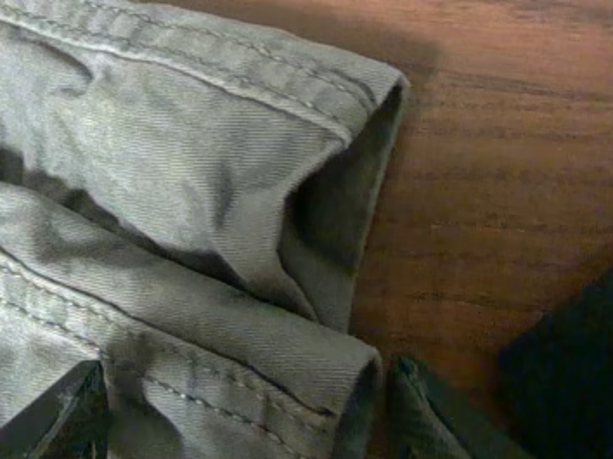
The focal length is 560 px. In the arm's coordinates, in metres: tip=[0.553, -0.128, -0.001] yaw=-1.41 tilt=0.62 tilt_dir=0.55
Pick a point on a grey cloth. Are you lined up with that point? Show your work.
Grey cloth: pixel (37, 174)
Where the gripper would land if lowered straight down: (241, 404)
Gap right in the picture: about -0.044 m
Gap up in the picture: about 0.043 m
Picture right, in the arm's axes = (cos(yaw), sin(yaw)) = (cos(-1.41), sin(-1.41)) = (0.160, -0.987)
Picture up, in the arm's axes = (-sin(yaw), cos(yaw)) = (0.987, 0.160)
Move = gap right * picture right + gap up * picture up = -0.044 * (0.160, -0.987) + 0.043 * (0.987, 0.160) = (0.035, 0.050) m
New position = tip + move = (0.553, -0.128) + (0.035, 0.050) = (0.588, -0.078) m
Distance to move = sqrt(0.035^2 + 0.050^2) = 0.061 m
Lined up (within 0.02 m)? 0.061 >= 0.02, so no
